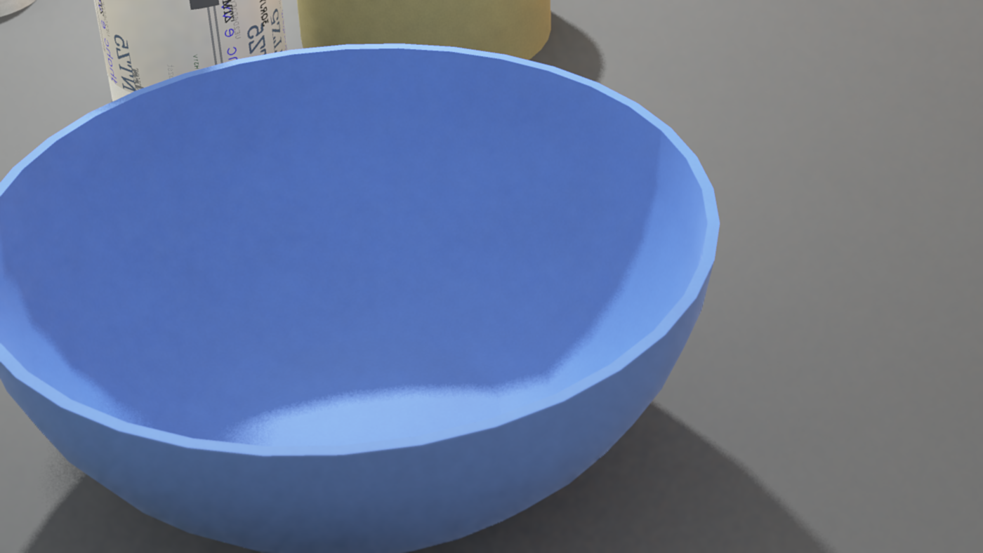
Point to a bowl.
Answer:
(350, 290)

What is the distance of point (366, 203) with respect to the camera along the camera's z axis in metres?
0.50

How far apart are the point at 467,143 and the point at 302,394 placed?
9.3 cm

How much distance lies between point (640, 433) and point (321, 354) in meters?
0.10

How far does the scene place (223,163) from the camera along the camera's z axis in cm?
49.1

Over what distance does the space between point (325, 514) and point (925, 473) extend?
0.566ft

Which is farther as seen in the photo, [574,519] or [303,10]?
[303,10]

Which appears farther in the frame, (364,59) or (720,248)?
(720,248)

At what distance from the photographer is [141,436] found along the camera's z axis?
0.34m

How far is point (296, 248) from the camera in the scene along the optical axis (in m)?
0.50

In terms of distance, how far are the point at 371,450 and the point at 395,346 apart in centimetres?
14.5

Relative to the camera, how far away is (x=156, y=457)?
1.139 feet

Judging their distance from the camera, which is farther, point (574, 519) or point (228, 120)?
point (228, 120)

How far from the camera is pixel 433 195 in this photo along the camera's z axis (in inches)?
19.66

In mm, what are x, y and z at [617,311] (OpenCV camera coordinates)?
(35, 10, 454)

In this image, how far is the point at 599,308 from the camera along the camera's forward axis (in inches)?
18.14

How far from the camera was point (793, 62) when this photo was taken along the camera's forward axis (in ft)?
2.07

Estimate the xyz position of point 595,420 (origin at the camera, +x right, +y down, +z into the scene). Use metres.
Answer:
(0.023, 0.032, 0.363)
